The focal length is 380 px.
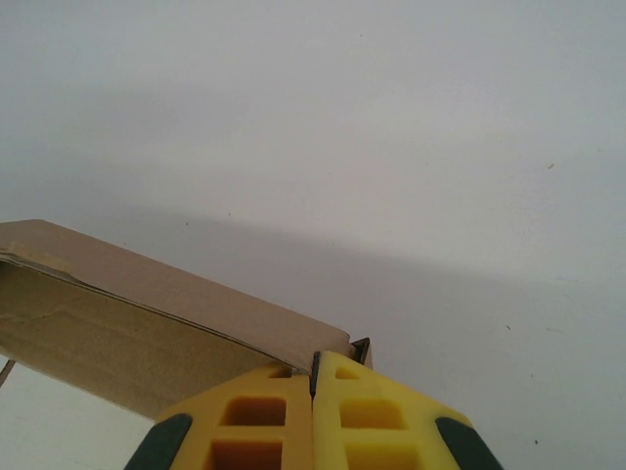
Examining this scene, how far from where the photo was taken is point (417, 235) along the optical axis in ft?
0.81

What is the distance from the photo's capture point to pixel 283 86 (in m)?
0.36

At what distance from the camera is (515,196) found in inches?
9.90

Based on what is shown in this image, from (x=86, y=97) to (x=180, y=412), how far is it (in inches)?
17.18

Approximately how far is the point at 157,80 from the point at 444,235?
0.33m

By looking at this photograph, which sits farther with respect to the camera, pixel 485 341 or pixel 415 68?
pixel 415 68

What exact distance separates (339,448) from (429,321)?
0.17m

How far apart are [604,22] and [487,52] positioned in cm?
10.6

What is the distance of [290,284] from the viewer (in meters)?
0.24

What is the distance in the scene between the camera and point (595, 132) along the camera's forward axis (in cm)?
27.0

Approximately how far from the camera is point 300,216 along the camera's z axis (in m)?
0.27

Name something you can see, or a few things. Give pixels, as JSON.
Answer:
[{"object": "box", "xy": [127, 313]}]

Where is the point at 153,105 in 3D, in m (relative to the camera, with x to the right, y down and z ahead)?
(-0.159, -0.127, 0.372)

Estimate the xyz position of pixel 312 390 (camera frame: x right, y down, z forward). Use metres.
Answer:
(-0.001, 0.030, 0.073)

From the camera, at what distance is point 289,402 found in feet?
0.23

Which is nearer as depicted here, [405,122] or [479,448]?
[479,448]

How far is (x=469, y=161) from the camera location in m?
0.27

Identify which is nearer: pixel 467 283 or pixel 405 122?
pixel 467 283
